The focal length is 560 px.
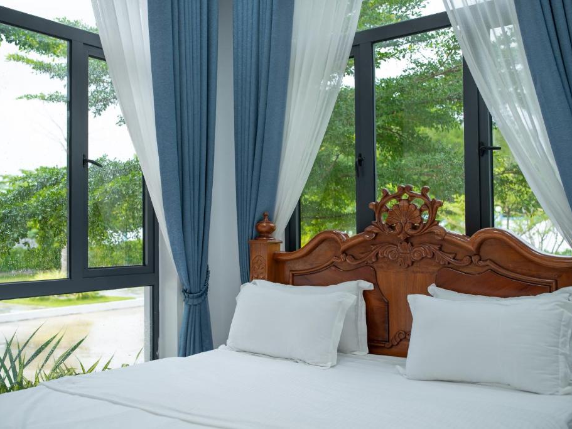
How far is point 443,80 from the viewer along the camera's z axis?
2.82 meters

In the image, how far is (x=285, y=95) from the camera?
312cm

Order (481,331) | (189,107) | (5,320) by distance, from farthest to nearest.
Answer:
(189,107), (5,320), (481,331)

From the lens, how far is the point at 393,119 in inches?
117

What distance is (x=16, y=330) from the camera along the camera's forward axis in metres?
2.67

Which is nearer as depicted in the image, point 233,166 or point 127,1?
point 127,1

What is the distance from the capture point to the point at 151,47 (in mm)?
2963

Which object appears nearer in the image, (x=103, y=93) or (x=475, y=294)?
(x=475, y=294)

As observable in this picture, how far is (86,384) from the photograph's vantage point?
2082 millimetres

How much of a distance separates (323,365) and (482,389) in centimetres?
66

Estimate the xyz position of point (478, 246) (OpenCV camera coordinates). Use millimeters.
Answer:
(856, 142, 2478)

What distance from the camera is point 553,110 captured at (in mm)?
2297

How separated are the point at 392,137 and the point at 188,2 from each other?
1371mm

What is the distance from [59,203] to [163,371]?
1.09 m

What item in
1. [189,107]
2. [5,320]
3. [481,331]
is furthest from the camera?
[189,107]

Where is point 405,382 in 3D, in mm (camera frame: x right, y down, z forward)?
(459, 645, 2144)

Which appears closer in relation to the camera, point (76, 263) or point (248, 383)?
point (248, 383)

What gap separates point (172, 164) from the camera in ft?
9.79

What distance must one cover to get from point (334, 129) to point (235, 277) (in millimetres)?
1116

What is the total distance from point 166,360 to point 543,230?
1.82 metres

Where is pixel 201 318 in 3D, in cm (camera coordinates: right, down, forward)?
(-48, 58, 313)

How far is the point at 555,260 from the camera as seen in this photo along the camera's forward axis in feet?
7.52

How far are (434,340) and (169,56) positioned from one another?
1978 millimetres
